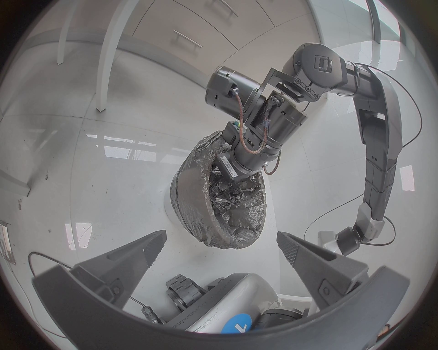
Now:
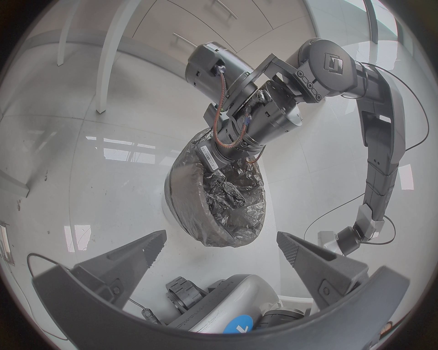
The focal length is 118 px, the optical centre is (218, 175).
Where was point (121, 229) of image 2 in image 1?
[122, 227]
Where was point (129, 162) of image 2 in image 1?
[130, 160]
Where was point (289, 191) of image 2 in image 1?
[289, 190]
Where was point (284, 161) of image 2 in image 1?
[285, 160]
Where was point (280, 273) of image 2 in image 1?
[280, 272]
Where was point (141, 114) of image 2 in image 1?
[142, 111]
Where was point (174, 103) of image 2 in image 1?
[175, 101]
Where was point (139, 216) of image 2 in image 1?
[139, 214]
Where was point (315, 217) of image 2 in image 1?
[315, 217]
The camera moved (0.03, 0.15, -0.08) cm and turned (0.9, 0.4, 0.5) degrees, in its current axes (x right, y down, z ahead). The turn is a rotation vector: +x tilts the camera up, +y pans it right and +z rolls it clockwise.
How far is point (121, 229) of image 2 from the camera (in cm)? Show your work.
In image 1: (122, 227)
Lens distortion: too large to triangulate
Estimated depth ≈ 24.5 cm
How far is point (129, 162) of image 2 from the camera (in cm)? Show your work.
In image 1: (130, 160)
Lens distortion: too large to triangulate
Estimated depth ≈ 30.8 cm
